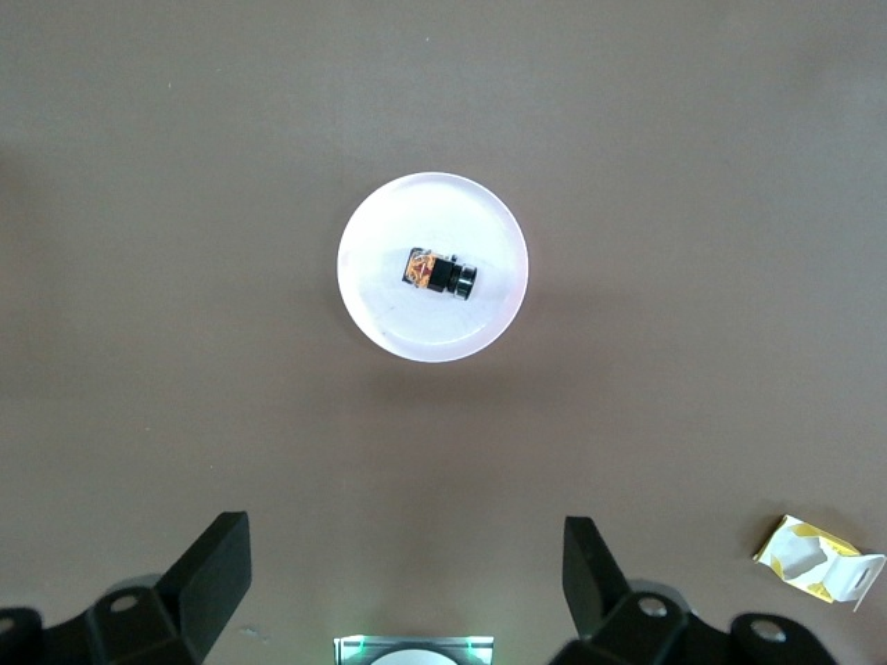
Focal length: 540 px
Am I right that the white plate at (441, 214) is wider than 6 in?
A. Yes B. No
A
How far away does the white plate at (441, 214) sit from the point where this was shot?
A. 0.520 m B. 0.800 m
A
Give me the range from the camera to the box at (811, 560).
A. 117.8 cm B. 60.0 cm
B
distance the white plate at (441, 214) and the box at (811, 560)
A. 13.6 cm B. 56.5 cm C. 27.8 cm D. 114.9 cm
B
